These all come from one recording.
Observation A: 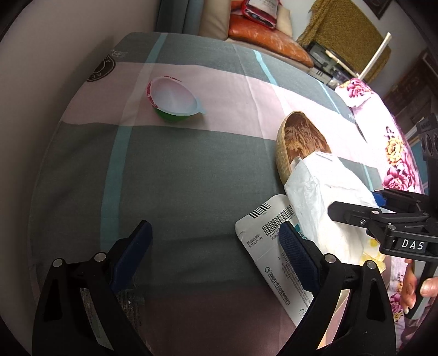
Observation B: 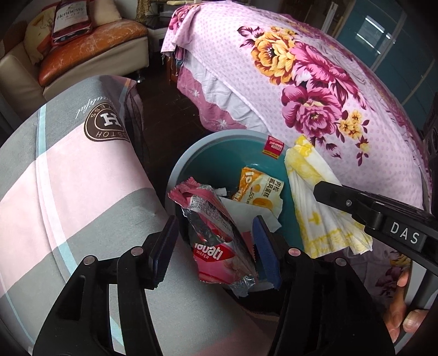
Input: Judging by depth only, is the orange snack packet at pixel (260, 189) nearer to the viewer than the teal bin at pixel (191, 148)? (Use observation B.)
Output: no
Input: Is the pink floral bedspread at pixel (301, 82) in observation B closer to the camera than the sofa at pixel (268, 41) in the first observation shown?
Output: yes
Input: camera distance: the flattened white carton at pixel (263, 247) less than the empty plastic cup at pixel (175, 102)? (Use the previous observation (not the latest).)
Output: yes
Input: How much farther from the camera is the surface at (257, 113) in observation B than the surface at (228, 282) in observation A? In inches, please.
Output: 10.2 inches
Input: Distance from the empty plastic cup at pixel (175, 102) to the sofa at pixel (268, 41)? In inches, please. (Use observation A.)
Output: 37.6 inches
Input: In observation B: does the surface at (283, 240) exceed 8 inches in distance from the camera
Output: no
